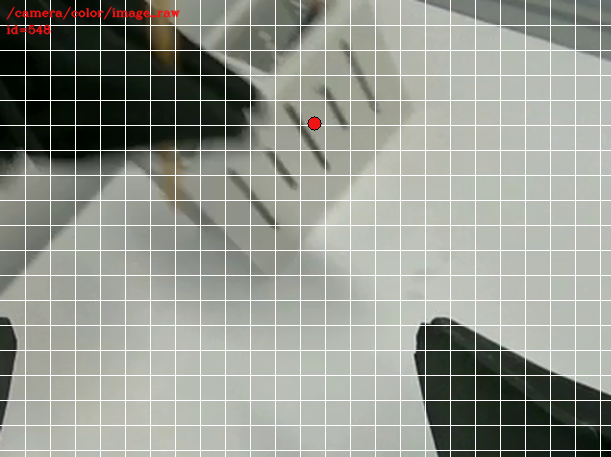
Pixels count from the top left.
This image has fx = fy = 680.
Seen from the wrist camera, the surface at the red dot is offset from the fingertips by 7.1 cm to the right.
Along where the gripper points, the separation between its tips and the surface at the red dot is 31.0 cm.
